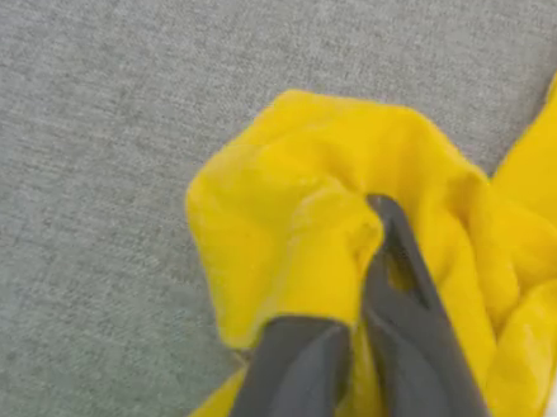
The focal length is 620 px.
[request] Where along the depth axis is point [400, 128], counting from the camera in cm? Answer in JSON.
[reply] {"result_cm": 11.4}
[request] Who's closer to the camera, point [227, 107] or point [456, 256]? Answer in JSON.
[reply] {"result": "point [456, 256]"}
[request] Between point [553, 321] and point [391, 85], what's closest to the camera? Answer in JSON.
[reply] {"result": "point [553, 321]"}
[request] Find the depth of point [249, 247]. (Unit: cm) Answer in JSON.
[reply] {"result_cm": 10.9}
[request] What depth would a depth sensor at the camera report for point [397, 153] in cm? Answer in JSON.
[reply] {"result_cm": 11.4}
